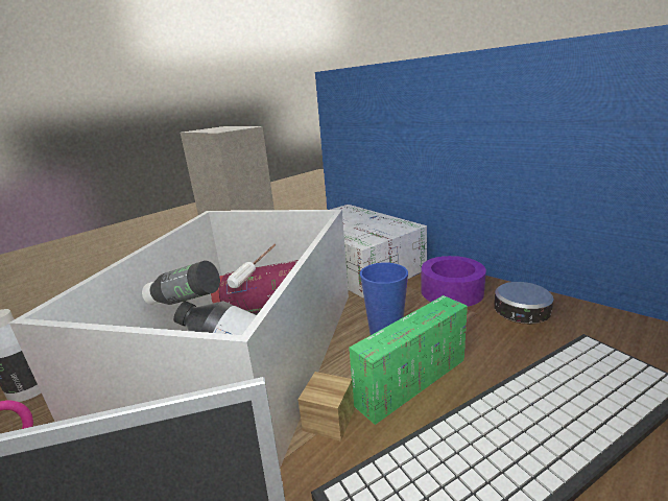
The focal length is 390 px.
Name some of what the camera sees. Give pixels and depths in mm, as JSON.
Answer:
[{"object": "box", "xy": [407, 357], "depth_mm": 453}, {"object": "bottle", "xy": [183, 284], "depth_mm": 475}, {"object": "cup", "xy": [384, 294], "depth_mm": 543}, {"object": "screwdriver", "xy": [244, 271], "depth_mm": 587}]

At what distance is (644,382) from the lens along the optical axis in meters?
0.455

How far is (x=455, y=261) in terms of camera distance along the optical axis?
0.732 metres

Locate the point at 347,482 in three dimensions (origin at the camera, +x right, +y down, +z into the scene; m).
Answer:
(0.012, 0.219, 0.368)

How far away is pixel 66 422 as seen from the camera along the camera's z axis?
0.674 feet

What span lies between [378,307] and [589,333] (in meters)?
0.316

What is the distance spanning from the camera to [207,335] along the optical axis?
34.1 cm

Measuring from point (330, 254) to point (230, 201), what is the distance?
91.84 inches

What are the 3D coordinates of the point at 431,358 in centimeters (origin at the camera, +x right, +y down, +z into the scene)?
(12.2, 13.5, 48.5)

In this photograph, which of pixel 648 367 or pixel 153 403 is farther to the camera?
pixel 648 367

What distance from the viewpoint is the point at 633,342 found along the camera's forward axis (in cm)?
54.6

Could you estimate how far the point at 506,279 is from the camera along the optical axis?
0.753 m

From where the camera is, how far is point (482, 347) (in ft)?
1.850

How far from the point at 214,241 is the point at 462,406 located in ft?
1.693

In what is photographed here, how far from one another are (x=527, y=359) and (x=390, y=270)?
0.222 metres

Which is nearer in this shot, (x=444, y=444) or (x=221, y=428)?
(x=221, y=428)

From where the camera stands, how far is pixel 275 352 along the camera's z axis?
15.25 inches

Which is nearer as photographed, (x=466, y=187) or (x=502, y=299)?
(x=502, y=299)
